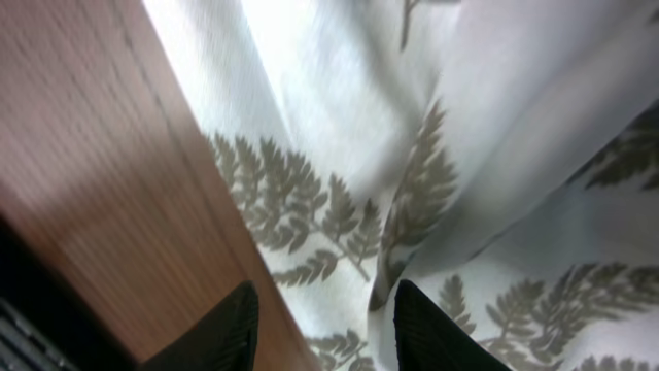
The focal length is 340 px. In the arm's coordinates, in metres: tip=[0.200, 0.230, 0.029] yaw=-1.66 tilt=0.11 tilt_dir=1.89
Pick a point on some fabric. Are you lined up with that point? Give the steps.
Fabric: at (408, 119)
Spot straight below the gripper: (337, 226)
Gap right in the picture ≈ 0.021 m
Gap up in the picture ≈ 0.045 m
Picture right, in the arm's axes = (cos(yaw), sin(yaw)) = (cos(-1.66), sin(-1.66)) = (-0.089, -0.996)
Picture up, in the arm's axes = (-sin(yaw), cos(yaw)) = (0.996, -0.089)
Move = gap right × picture right + gap up × picture up = 0.021 × (-0.089, -0.996) + 0.045 × (0.996, -0.089) = (0.043, -0.025) m
New position = tip + move = (0.200, 0.230) + (0.043, -0.025) = (0.243, 0.205) m
Length of the move = √(0.043² + (-0.025)²) = 0.050 m
Lined up (within 0.02 m)? 0.050 ≥ 0.02, so no
